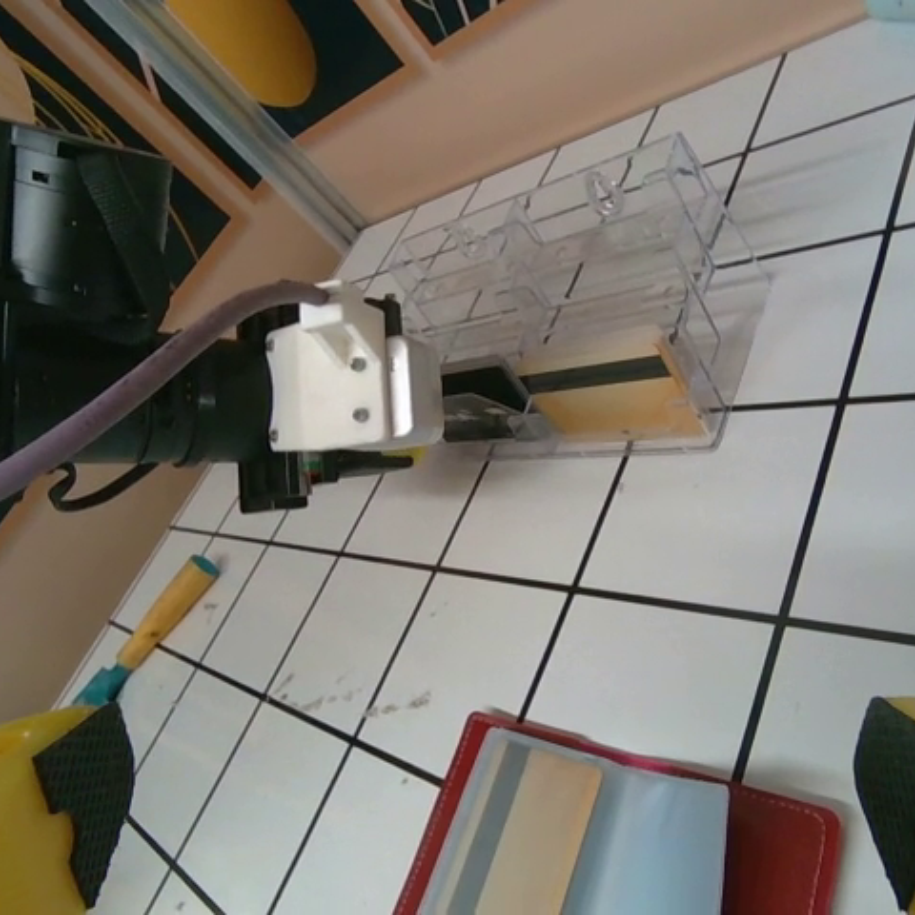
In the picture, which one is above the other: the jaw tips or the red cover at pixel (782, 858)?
the jaw tips
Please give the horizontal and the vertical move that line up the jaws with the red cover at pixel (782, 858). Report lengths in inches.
3.6 inches to the right and 5.4 inches down
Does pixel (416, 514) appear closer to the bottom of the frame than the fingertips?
no
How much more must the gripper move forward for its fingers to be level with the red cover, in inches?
approximately 3.2 inches
